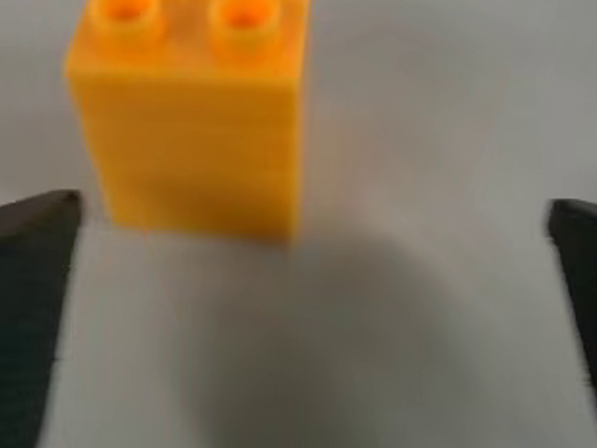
Depth to the orange-yellow cube @ (197,69), please.
roughly 11 centimetres
Depth to point (292,152), please.
roughly 12 centimetres
Depth to point (419,277), please.
roughly 13 centimetres
